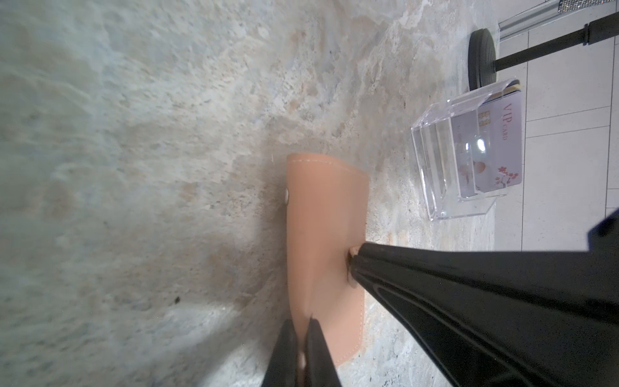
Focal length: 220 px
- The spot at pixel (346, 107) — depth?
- Somewhere near 139 millimetres.
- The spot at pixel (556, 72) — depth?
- Somewhere near 521 millimetres.
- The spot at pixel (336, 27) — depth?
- Somewhere near 131 millimetres.
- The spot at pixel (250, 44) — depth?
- Somewhere near 94 millimetres.
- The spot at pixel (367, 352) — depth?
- Somewhere near 161 millimetres.
